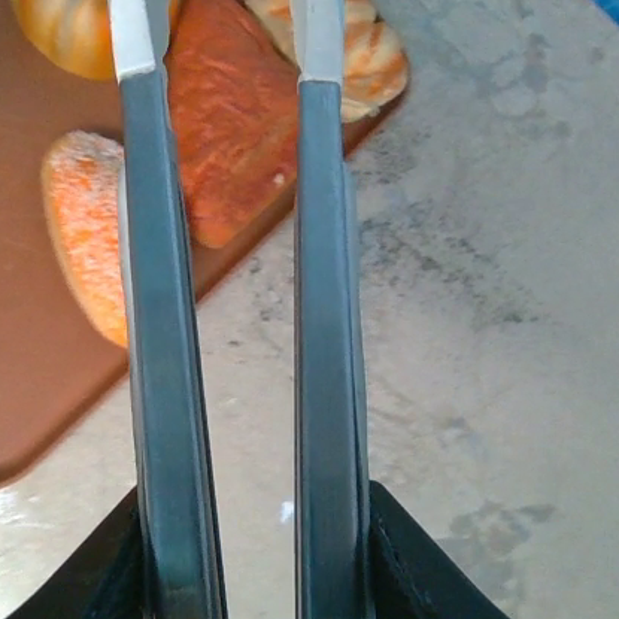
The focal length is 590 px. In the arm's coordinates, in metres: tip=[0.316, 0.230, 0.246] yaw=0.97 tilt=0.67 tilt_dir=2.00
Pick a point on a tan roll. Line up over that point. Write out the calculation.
Tan roll: at (376, 48)
Spot straight below the gripper: (258, 512)
Error right in the picture ≈ 0.152 m
Error up in the picture ≈ 0.207 m
Picture right, in the arm's axes = (cos(yaw), sin(yaw)) = (cos(0.97), sin(0.97)) = (0.565, 0.825)
Picture up, in the arm's axes = (-sin(yaw), cos(yaw)) = (-0.825, 0.565)
Move = error right × picture right + error up × picture up = 0.152 × (0.565, 0.825) + 0.207 × (-0.825, 0.565) = (-0.085, 0.242) m
Target = tip + move = (0.316, 0.230) + (-0.085, 0.242) = (0.231, 0.472) m
Distance to move = √((-0.085)² + 0.242²) = 0.256 m
Lined up already (within 0.02 m)? 0.256 ≥ 0.02, so no
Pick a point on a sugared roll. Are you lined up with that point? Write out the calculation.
Sugared roll: at (82, 234)
Spot straight below the gripper: (258, 512)
Error right in the picture ≈ -0.012 m
Error up in the picture ≈ 0.085 m
Picture right, in the arm's axes = (cos(yaw), sin(yaw)) = (cos(0.97), sin(0.97)) = (0.565, 0.825)
Picture up, in the arm's axes = (-sin(yaw), cos(yaw)) = (-0.825, 0.565)
Move = error right × picture right + error up × picture up = -0.012 × (0.565, 0.825) + 0.085 × (-0.825, 0.565) = (-0.077, 0.038) m
Target = tip + move = (0.316, 0.230) + (-0.077, 0.038) = (0.239, 0.268) m
Distance to move = √((-0.077)² + 0.038²) = 0.086 m
Lined up (within 0.02 m)? 0.086 ≥ 0.02, so no
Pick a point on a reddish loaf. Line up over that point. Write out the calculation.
Reddish loaf: at (234, 137)
Spot straight below the gripper: (258, 512)
Error right in the picture ≈ 0.065 m (as if seen from straight overhead; perspective puts the point's pixel left of the landing spot)
Error up in the picture ≈ 0.143 m
Picture right, in the arm's axes = (cos(yaw), sin(yaw)) = (cos(0.97), sin(0.97)) = (0.565, 0.825)
Picture up, in the arm's axes = (-sin(yaw), cos(yaw)) = (-0.825, 0.565)
Move = error right × picture right + error up × picture up = 0.065 × (0.565, 0.825) + 0.143 × (-0.825, 0.565) = (-0.081, 0.134) m
Target = tip + move = (0.316, 0.230) + (-0.081, 0.134) = (0.235, 0.364) m
Distance to move = √((-0.081)² + 0.134²) = 0.157 m
Lined up already (within 0.02 m)? 0.157 ≥ 0.02, so no
